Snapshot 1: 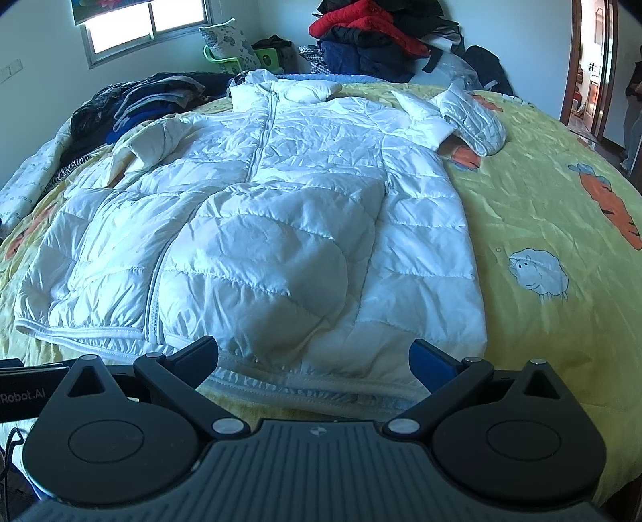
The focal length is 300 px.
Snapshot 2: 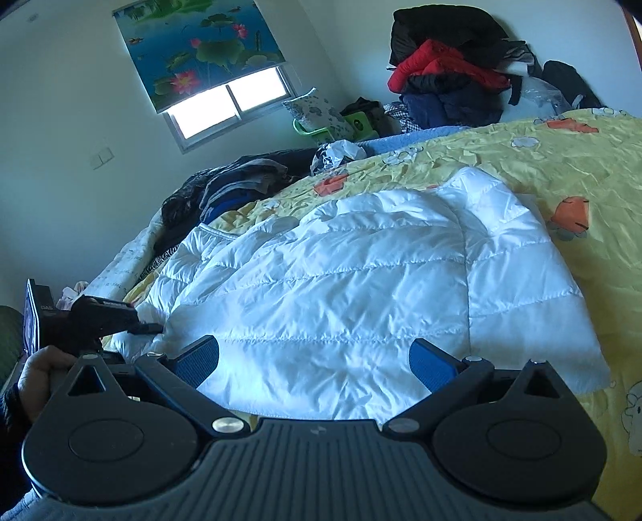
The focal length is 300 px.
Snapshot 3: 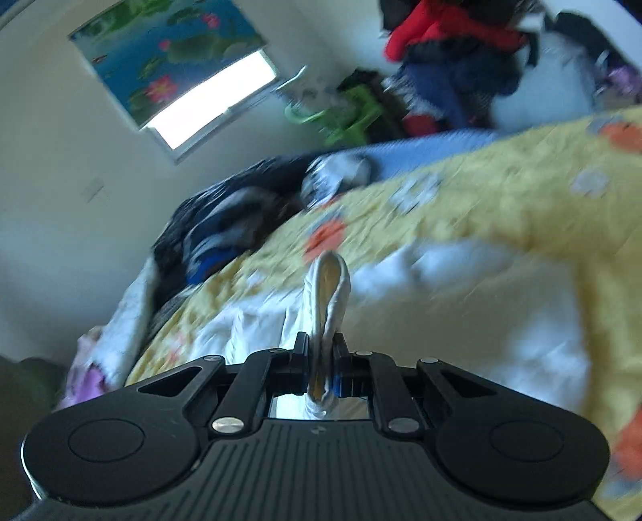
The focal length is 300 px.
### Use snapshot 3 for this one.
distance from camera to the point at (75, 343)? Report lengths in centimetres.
About 165.3 cm.

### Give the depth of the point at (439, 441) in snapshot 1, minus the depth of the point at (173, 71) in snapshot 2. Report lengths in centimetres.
-167.8 cm.

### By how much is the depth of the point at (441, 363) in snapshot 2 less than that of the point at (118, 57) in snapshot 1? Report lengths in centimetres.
125.9 cm.

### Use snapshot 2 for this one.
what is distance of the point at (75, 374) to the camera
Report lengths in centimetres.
About 6.1 cm.

